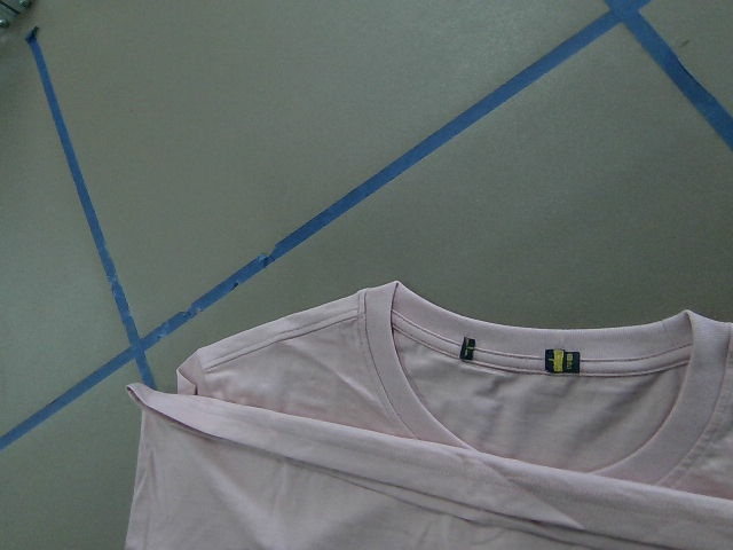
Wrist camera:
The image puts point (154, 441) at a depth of 15 in.
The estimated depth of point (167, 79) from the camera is 17 in.
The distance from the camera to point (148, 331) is 16 in.
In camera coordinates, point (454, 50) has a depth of 13 in.
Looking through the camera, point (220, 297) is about 15 in away.
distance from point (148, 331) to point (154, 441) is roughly 3 in
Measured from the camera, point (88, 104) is 18 in away.
